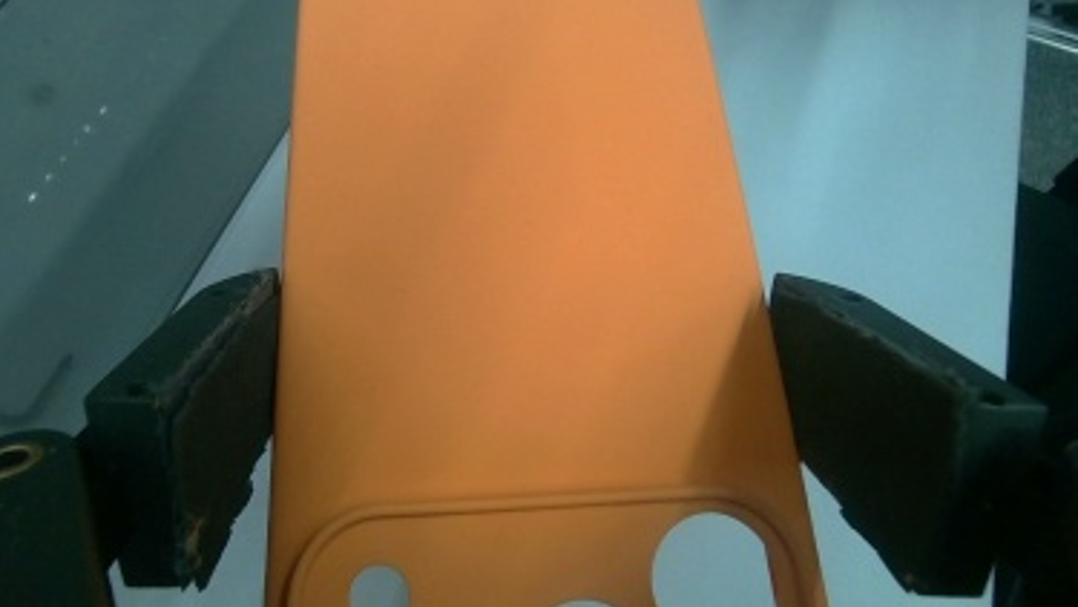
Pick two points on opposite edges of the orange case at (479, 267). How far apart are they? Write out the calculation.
Physical size ≈ 6.6 cm
Edge pixels: (286, 267), (757, 267)
Size in pixels = 757 − 286 = 471 px
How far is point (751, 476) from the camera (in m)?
0.077
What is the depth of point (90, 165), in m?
0.200
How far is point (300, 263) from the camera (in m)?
0.087
